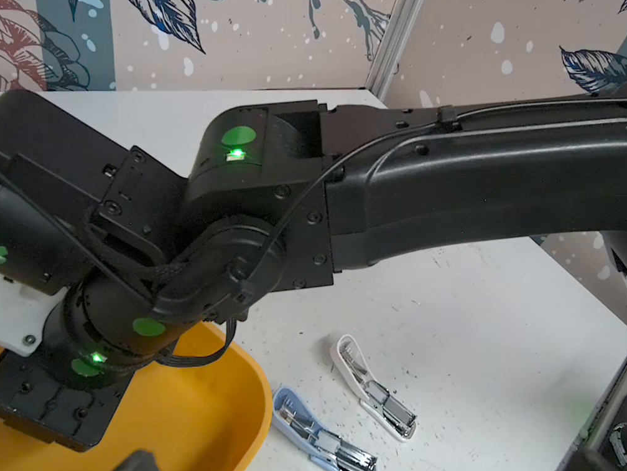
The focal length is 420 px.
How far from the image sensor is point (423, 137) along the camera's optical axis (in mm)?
178

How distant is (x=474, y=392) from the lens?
1.492 ft

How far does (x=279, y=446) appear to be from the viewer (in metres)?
0.360

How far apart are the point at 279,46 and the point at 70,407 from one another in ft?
2.270

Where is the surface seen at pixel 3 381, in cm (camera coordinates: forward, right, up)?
(24.6, -16.4, -7.3)

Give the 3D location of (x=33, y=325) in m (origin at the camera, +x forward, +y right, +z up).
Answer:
(0.250, -0.152, -0.046)

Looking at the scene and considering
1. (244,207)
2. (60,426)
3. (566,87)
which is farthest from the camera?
(566,87)

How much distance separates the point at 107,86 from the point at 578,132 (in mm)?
677

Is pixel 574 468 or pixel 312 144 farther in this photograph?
pixel 312 144

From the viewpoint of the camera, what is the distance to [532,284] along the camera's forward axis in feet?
2.076

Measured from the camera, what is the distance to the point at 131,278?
19.8 cm

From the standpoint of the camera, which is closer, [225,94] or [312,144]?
[312,144]

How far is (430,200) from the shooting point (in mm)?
174

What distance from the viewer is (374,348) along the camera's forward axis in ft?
1.501

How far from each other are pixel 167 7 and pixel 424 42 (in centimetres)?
51.6

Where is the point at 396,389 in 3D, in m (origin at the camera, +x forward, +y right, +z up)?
(0.429, 0.088, -0.148)

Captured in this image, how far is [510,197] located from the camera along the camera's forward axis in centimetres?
17.4

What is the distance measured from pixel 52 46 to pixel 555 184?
0.657 m

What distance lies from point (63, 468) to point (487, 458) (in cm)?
36.0

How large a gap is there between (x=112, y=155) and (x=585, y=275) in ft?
2.597

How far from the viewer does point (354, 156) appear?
6.87 inches

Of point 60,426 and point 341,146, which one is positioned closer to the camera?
point 341,146

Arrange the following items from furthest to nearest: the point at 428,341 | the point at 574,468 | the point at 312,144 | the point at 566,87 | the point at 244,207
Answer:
the point at 566,87, the point at 428,341, the point at 312,144, the point at 244,207, the point at 574,468
